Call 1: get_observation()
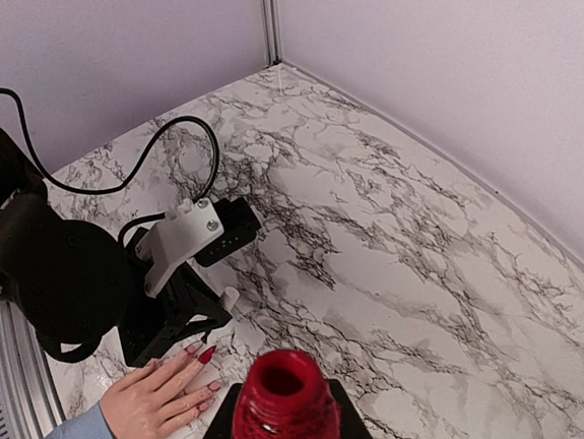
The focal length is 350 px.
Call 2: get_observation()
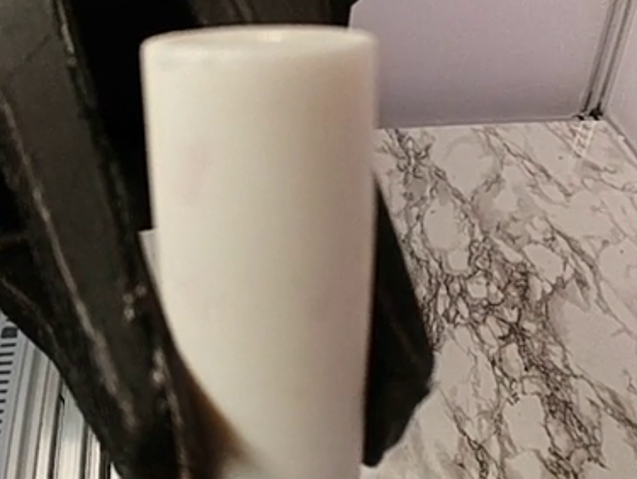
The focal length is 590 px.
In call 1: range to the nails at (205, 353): 359 mm
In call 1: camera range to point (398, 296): 423 mm
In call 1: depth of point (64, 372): 363 mm
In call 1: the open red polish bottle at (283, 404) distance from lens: 47 mm
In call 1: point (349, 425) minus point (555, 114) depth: -320 mm
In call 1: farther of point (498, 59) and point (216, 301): point (498, 59)
